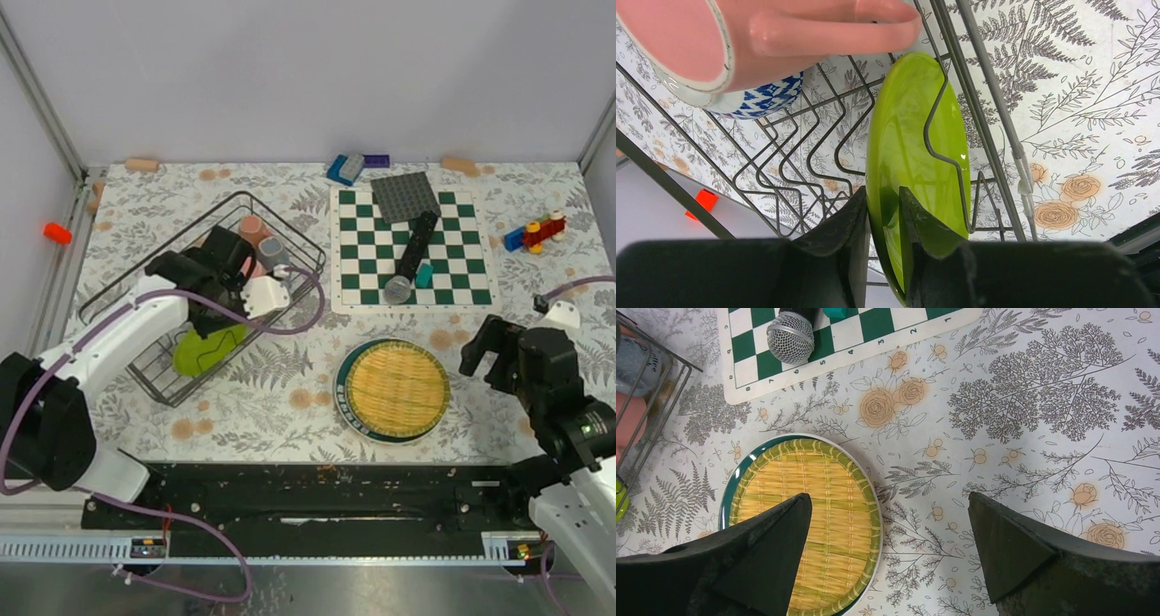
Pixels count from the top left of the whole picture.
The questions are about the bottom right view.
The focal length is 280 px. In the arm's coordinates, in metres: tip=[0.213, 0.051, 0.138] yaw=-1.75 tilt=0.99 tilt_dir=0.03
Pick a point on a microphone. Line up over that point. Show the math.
Microphone: at (790, 338)
Going straight down, the gripper lands at: (931, 493)
Offset right in the picture: about -0.138 m
Offset up in the picture: about 0.165 m
Picture right, in the arm's axes = (cos(yaw), sin(yaw)) = (cos(-1.75), sin(-1.75)) = (-0.178, -0.984)
Picture up, in the arm's axes = (-sin(yaw), cos(yaw)) = (0.984, -0.178)
Move = offset right * picture right + offset up * picture up = -0.138 * (-0.178, -0.984) + 0.165 * (0.984, -0.178) = (0.187, 0.106) m
New position = tip + move = (0.213, 0.051) + (0.187, 0.106) = (0.400, 0.157) m
Length of the move = sqrt(0.187^2 + 0.106^2) = 0.215 m
Lined up before the move (within 0.02 m)? 0.215 >= 0.02, so no
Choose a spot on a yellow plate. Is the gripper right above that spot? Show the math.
Yellow plate: at (795, 481)
Going straight down, the gripper lands at: (931, 493)
Offset right in the picture: about -0.140 m
Offset up in the picture: about 0.014 m
Picture right, in the arm's axes = (cos(yaw), sin(yaw)) = (cos(-1.75), sin(-1.75)) = (-0.178, -0.984)
Picture up, in the arm's axes = (-sin(yaw), cos(yaw)) = (0.984, -0.178)
Move = offset right * picture right + offset up * picture up = -0.140 * (-0.178, -0.984) + 0.014 * (0.984, -0.178) = (0.039, 0.135) m
New position = tip + move = (0.213, 0.051) + (0.039, 0.135) = (0.252, 0.186) m
Length of the move = sqrt(0.039^2 + 0.135^2) = 0.141 m
Lined up (within 0.02 m)? 0.141 >= 0.02, so no
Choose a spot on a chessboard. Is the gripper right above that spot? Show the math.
Chessboard: at (872, 328)
Going straight down, the gripper lands at: (931, 493)
Offset right in the picture: about -0.062 m
Offset up in the picture: about 0.186 m
Picture right, in the arm's axes = (cos(yaw), sin(yaw)) = (cos(-1.75), sin(-1.75)) = (-0.178, -0.984)
Picture up, in the arm's axes = (-sin(yaw), cos(yaw)) = (0.984, -0.178)
Move = offset right * picture right + offset up * picture up = -0.062 * (-0.178, -0.984) + 0.186 * (0.984, -0.178) = (0.194, 0.028) m
New position = tip + move = (0.213, 0.051) + (0.194, 0.028) = (0.407, 0.079) m
Length of the move = sqrt(0.194^2 + 0.028^2) = 0.196 m
Lined up (within 0.02 m)? 0.196 >= 0.02, so no
